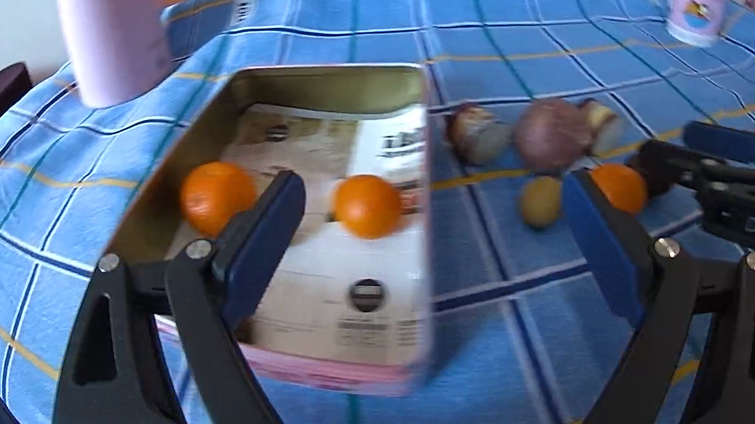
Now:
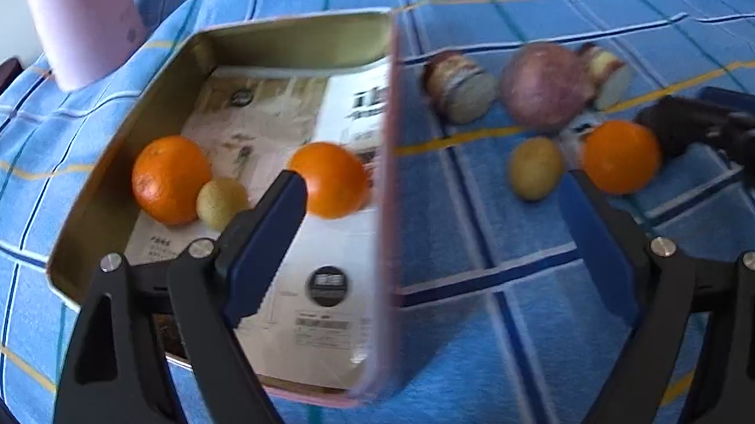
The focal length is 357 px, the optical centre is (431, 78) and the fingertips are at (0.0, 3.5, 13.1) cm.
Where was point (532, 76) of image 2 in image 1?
[541, 126]
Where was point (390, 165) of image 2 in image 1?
[429, 196]
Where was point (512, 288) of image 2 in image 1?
[524, 297]
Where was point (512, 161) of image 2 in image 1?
[522, 196]
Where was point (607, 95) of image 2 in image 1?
[602, 144]
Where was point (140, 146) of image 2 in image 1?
[187, 168]
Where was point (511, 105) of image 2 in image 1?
[522, 149]
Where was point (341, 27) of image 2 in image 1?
[372, 77]
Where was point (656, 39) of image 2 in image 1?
[649, 93]
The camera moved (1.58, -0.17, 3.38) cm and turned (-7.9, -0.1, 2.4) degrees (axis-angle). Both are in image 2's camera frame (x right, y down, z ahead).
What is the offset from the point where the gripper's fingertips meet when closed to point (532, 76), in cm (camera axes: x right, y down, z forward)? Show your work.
In image 1: (541, 126)
Lens distortion: too large to triangulate
Depth by eye ≈ 16.7 cm
Right of the camera ≈ 4.9 cm
Down from the camera ≈ -0.1 cm
Offset = (right, down, depth) - fingertips = (4.9, -0.1, 16.7) - (0.0, 3.5, 13.1) = (4.9, -3.6, 3.6) cm
Would closing now pinch that exact spot? no
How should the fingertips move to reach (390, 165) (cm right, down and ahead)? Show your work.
In image 1: (429, 196)
Lens distortion: small
Corrected for the turn = (429, 196) rotated by (7.9, 0.1, -2.4) degrees = (433, 143)
Parallax in x = 433 - 390 = 43 px
Pixels from centre = 433 - 431 = 2 px
Depth = (focal length × move right - pixels from centre × move ahead) / parallax = (357 × 1.58 - 2 × 3.38) / 43 = (564.06 - 6.76) / 43 = 557.3 / 43 = 13.0 cm
Right of the camera = (x - centre x) × depth / focal length = (390 - 431) × 13.0 / 357 = -1.5 cm
Down from the camera = (y - centre y) × depth / focal length = (165 - 78) × 13.0 / 357 = 3.2 cm
Offset = (right, down, depth) - fingertips = (-1.5, 3.2, 13.0) - (0.0, 3.5, 13.1) = (-1.5, -0.3, -0.1) cm
Would closing now pinch that exact spot? yes
